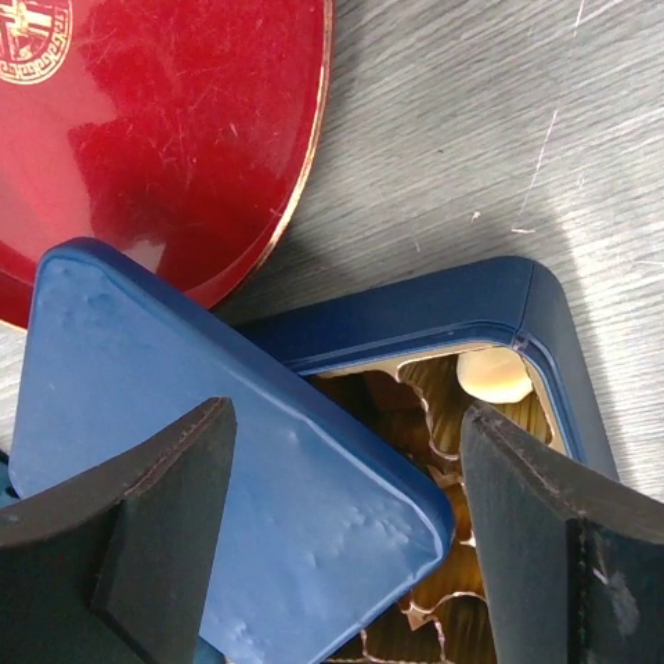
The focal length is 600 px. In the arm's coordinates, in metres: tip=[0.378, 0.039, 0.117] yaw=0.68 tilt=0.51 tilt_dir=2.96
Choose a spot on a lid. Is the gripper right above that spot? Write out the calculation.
Lid: pixel (335, 531)
Going straight down, the gripper lands at: (423, 288)
Gap right in the image ≈ -0.019 m
Gap up in the image ≈ -0.085 m
Image right, in the arm's axes = (cos(yaw), sin(yaw)) = (cos(0.68), sin(0.68)) = (0.778, 0.629)
Image up, in the arm's axes = (-sin(yaw), cos(yaw)) = (-0.629, 0.778)
Move = gap right × image right + gap up × image up = -0.019 × (0.778, 0.629) + (-0.085) × (-0.629, 0.778) = (0.039, -0.078) m
Goal = tip + move = (0.378, 0.039) + (0.039, -0.078) = (0.417, -0.039) m
Distance to move = √(0.039² + (-0.078)²) = 0.087 m
Lined up (within 0.02 m)? 0.087 ≥ 0.02, so no
